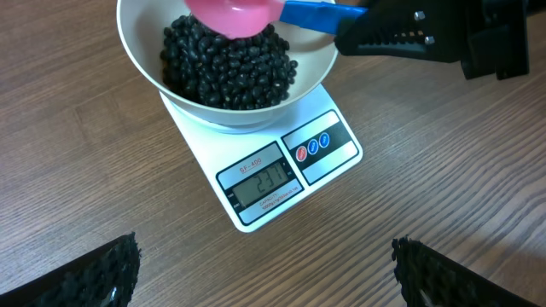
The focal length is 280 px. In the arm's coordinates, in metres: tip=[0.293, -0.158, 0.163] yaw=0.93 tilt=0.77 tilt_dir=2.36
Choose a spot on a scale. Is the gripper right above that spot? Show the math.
Scale: pixel (328, 162)
Where the gripper would land: (247, 244)
Gap right in the image: about 0.077 m
Gap up in the image: about 0.080 m
Image right, in the arm's axes = (cos(yaw), sin(yaw)) = (cos(0.93), sin(0.93)) = (0.598, 0.802)
Image up, in the arm's axes = (-sin(yaw), cos(yaw)) = (-0.802, 0.598)
Move = gap right * image right + gap up * image up = 0.077 * (0.598, 0.802) + 0.080 * (-0.802, 0.598) = (-0.018, 0.110) m
Goal = tip + move = (0.293, -0.158) + (-0.018, 0.110) = (0.275, -0.048) m
Length of the move = sqrt((-0.018)^2 + 0.110^2) = 0.111 m
Lined up (within 0.02 m)? 0.111 >= 0.02, so no
